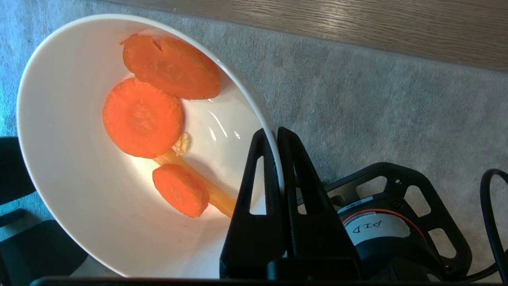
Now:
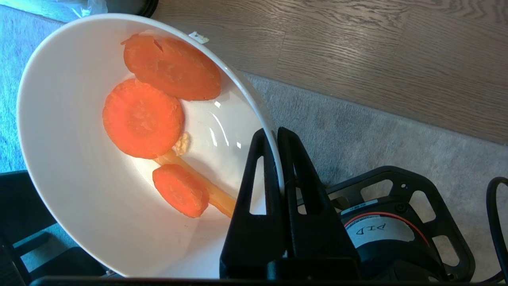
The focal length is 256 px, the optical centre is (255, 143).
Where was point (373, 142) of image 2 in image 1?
[331, 75]
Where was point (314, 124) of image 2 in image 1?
[273, 63]
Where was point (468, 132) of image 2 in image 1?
[423, 55]
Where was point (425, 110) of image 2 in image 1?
[379, 36]
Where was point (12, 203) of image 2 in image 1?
out of view
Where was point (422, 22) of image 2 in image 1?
out of view
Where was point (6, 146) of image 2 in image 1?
out of view
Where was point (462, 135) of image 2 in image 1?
[418, 58]
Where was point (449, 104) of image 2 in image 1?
[402, 28]
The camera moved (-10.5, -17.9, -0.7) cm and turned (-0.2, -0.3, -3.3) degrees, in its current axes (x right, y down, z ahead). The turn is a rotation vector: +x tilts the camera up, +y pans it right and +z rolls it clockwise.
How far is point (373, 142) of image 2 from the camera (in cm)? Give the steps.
Same point in image 1: (331, 75)
Lens distortion: small
Without the rotation = (331, 75) rotated by (0.2, 0.3, 3.3) degrees = (336, 78)
Parallax in y = 78 - 142 = -64 px
Pixels from centre = 78 - 143 = -65 px
Depth = (focal length · move down - pixels from centre · move ahead) / parallax = (256 · (-17.9) - (-65) · (-0.7)) / (-64) = (-4582.4 - 45.5) / (-64) = -4627.9 / (-64) = 72.3 cm
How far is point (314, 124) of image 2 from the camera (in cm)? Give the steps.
Same point in image 1: (273, 63)
Lens distortion: small
Without the rotation = (273, 63) rotated by (0.2, 0.3, 3.3) degrees = (279, 63)
Parallax in y = 63 - 124 = -61 px
Pixels from centre = 63 - 143 = -80 px
Depth = (focal length · move down - pixels from centre · move ahead) / parallax = (256 · (-17.9) - (-80) · (-0.7)) / (-61) = (-4582.4 - 56) / (-61) = -4638.4 / (-61) = 76.0 cm
